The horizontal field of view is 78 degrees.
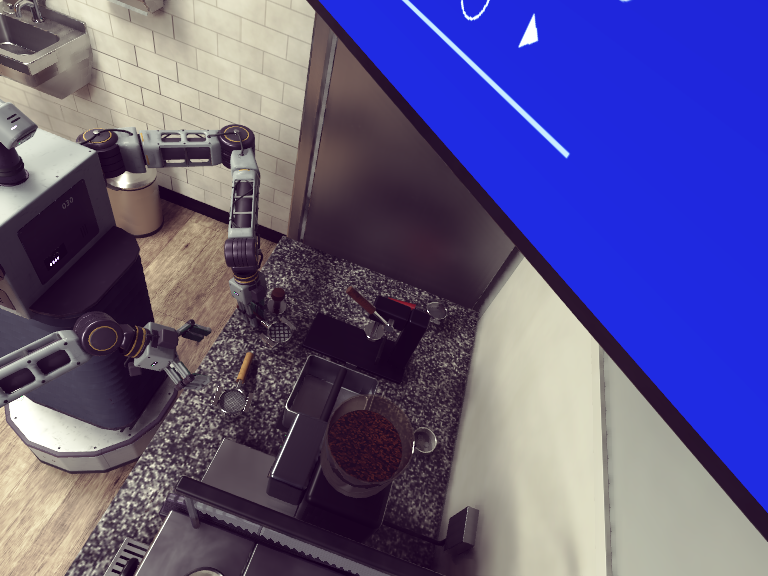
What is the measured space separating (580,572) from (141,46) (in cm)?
245.6

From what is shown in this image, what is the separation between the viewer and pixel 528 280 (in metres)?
1.233

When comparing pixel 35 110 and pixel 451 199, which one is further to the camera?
pixel 35 110

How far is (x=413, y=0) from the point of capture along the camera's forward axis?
0.358 meters

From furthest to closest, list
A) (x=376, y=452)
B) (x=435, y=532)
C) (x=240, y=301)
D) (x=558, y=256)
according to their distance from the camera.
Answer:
1. (x=240, y=301)
2. (x=435, y=532)
3. (x=376, y=452)
4. (x=558, y=256)

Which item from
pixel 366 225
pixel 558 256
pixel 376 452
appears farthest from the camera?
pixel 366 225

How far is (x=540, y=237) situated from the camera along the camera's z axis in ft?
1.030

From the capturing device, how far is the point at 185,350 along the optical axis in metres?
2.241

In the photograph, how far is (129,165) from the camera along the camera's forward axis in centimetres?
130.0

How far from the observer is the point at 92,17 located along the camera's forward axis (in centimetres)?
205.5

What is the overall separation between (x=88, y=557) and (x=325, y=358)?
69.0cm

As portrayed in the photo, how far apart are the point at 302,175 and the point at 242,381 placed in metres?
0.648

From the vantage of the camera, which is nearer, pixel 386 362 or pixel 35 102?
pixel 386 362

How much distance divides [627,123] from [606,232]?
60 mm

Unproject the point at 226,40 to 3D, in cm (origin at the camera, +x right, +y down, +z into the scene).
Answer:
(-65.5, -102.9, 196.2)

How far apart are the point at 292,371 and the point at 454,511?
21.91 inches

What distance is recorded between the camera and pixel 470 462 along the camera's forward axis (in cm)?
113.1

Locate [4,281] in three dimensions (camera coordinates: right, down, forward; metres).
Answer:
(-0.840, -0.014, 1.045)

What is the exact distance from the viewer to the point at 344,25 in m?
0.447

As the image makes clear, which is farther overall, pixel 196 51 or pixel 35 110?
pixel 35 110

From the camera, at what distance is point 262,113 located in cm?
216.9

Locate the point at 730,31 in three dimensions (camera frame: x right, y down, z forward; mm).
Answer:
(146, -108, 199)

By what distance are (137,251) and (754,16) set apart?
1394 mm
